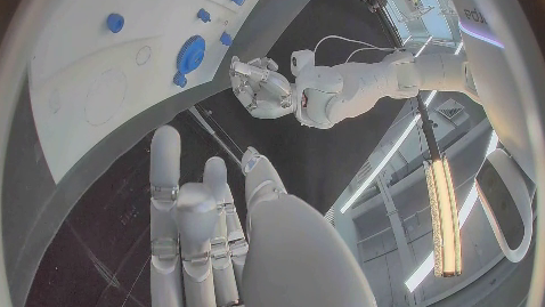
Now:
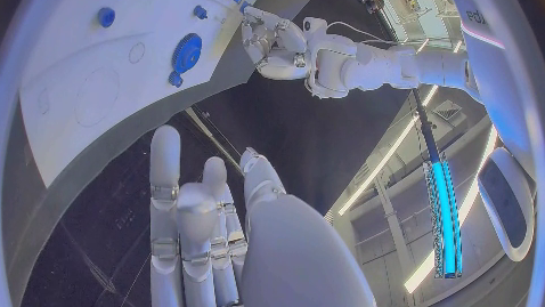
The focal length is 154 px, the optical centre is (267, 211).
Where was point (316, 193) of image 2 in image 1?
[317, 192]
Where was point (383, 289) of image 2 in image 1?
[384, 287]
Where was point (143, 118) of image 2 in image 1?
[148, 117]
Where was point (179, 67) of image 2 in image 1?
[183, 68]
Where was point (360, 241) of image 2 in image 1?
[362, 239]
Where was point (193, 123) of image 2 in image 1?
[196, 122]
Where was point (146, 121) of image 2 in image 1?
[151, 120]
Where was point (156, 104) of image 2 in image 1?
[161, 104]
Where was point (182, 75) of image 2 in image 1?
[187, 76]
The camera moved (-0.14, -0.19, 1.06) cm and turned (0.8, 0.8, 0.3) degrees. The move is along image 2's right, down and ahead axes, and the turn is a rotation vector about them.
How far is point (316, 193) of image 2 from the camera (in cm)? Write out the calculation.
In image 1: (317, 192)
Lens distortion: small
Corrected for the turn = (317, 192) rotated by (-0.8, -0.8, -0.3) degrees = (314, 194)
Disparity in x = 314 - 316 = -2 px, too small to triangulate
Estimated depth ≈ 145.6 cm
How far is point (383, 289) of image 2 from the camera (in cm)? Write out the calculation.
In image 1: (384, 287)
Lens distortion: too large to triangulate
Estimated depth ≈ 198.1 cm
